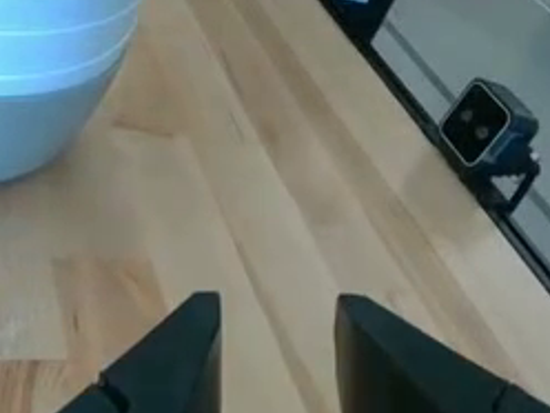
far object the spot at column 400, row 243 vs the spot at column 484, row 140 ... spot at column 484, row 140
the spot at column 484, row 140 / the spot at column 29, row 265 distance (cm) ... 30.7
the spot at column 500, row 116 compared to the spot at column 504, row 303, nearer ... spot at column 504, row 303
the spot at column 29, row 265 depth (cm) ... 25.5
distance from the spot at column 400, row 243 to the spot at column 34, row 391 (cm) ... 20.2
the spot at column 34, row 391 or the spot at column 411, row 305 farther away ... spot at column 411, row 305
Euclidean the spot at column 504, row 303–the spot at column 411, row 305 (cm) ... 6.3
